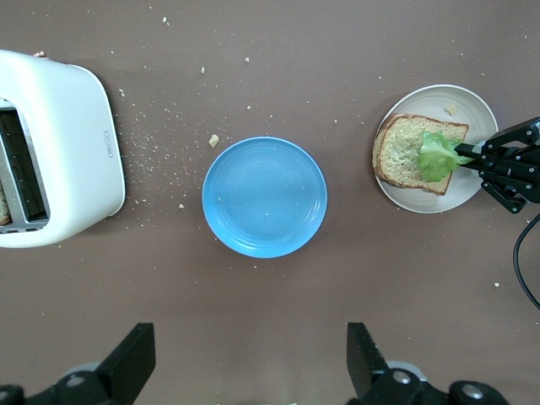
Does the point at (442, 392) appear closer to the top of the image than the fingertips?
No.
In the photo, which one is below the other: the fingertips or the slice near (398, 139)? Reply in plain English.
In the photo, the fingertips are below the slice near (398, 139).
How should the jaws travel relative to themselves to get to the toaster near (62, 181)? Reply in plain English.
Move 23.2 cm left, 7.2 cm up and 21.6 cm forward.
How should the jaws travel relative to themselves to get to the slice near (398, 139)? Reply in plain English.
Move 19.5 cm right, 13.2 cm up and 32.8 cm forward.
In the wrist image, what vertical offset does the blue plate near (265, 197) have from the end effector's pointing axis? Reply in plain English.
Moving 4.3 cm up aligns it.
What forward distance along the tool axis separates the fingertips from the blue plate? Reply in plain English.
37.8 cm ahead.
